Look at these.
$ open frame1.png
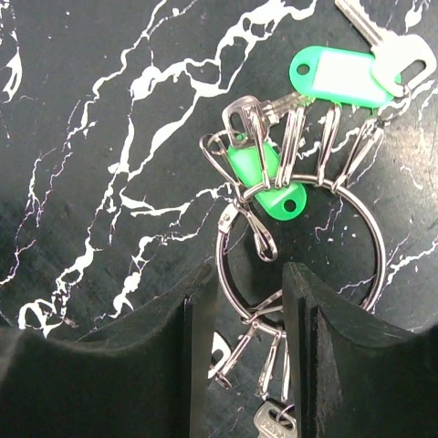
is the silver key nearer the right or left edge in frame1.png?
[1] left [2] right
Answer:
[2]
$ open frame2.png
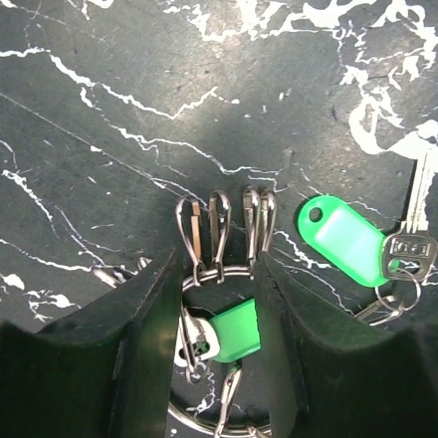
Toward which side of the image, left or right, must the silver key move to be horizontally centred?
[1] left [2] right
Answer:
[1]
